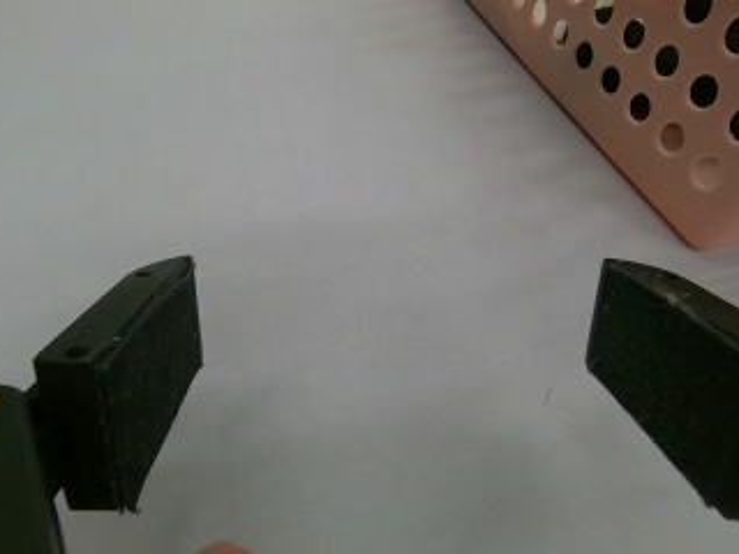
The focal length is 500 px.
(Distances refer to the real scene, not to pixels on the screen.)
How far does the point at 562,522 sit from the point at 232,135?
6.53 inches

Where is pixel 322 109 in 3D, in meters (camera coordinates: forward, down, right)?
(0.204, -0.068, -0.020)

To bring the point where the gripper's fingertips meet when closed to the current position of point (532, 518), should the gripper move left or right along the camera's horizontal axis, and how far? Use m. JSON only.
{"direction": "right", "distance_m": 0.034}

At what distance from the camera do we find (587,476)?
12.7 centimetres

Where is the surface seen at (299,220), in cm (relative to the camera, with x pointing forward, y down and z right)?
(16.8, -1.9, -2.4)

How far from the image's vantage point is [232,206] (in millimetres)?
170

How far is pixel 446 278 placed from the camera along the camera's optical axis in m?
0.159

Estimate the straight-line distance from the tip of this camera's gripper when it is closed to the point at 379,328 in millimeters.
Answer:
37

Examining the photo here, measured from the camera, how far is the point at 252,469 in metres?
0.121

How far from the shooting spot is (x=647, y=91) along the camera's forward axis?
173 millimetres

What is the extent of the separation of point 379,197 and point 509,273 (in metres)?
0.051

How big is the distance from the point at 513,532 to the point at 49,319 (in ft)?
0.444

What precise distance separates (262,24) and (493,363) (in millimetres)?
195

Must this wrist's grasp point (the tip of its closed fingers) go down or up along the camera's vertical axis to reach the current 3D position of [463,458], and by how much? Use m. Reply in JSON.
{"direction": "down", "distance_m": 0.043}

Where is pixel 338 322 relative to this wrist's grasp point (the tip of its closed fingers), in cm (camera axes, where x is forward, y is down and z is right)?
(3.5, 1.1, -1.3)

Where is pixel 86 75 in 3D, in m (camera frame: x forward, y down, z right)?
(0.206, -0.086, -0.120)

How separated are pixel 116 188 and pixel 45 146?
1.48 inches

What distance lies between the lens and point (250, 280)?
15.3cm

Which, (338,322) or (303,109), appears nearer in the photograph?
(338,322)

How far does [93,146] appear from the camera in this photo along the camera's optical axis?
181 mm

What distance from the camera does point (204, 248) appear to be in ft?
0.520

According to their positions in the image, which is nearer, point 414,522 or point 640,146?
point 414,522

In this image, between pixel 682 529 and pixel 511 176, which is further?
pixel 511 176

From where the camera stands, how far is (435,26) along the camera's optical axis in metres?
0.248

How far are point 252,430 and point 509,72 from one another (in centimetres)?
19.1
